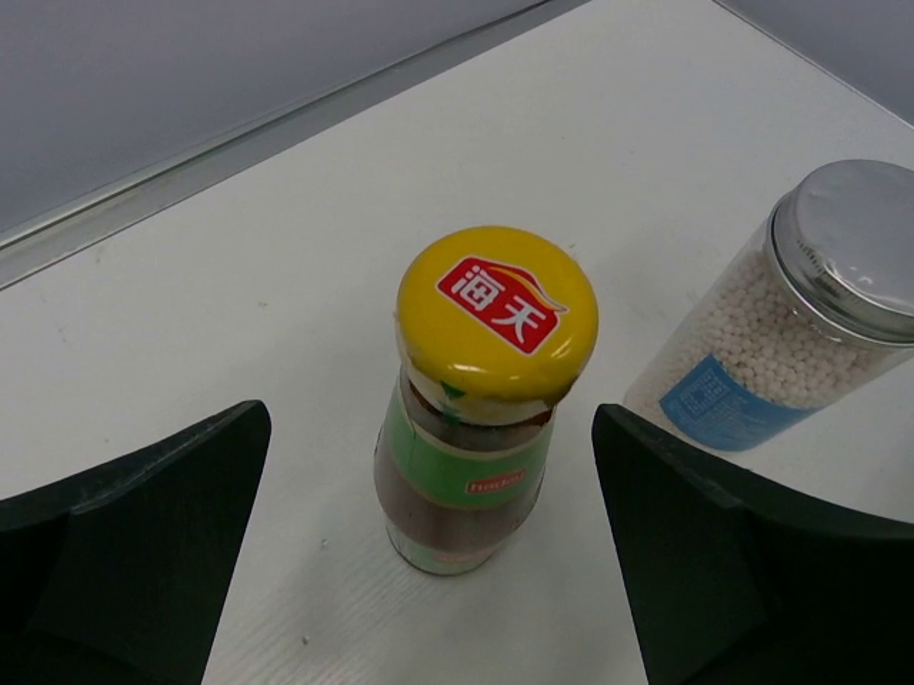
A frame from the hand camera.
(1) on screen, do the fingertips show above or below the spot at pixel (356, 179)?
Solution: below
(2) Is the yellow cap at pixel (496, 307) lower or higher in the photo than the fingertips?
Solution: higher
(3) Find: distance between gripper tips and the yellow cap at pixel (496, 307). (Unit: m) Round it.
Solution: 0.07 m
